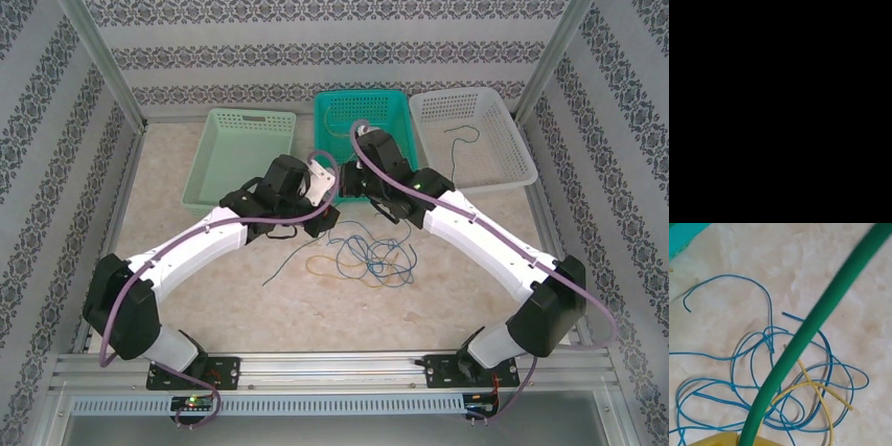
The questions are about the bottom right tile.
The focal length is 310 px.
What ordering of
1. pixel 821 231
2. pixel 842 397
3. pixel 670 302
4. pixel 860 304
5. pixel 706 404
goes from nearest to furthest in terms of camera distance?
pixel 706 404, pixel 670 302, pixel 842 397, pixel 860 304, pixel 821 231

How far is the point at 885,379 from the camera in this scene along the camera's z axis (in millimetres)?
368

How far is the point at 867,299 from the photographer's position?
40.9 cm

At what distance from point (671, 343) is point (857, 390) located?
0.20 meters

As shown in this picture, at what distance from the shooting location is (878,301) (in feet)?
1.36

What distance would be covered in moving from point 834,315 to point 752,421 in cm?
32.3

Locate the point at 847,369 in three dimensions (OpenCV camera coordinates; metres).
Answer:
(0.073, 0.038, 0.355)

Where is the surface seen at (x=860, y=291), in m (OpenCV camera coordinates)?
(0.101, -0.055, 0.411)

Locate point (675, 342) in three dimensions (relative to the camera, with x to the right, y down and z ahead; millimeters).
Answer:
(-102, 8, 291)

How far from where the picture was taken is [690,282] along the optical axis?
12.73 inches

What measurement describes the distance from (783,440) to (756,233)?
247 mm

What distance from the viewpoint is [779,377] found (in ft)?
0.21

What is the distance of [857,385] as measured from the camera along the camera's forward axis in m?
0.35

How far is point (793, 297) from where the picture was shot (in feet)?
1.20

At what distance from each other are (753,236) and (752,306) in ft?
0.33

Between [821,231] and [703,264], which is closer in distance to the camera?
[703,264]

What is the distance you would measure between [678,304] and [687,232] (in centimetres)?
10.5

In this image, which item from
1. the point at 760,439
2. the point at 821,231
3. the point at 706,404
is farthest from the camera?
the point at 821,231

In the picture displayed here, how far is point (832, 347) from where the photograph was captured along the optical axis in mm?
359

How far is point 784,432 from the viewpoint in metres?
0.30

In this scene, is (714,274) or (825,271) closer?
(714,274)

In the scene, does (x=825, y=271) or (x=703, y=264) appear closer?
(x=703, y=264)

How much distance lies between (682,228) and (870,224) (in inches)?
13.20
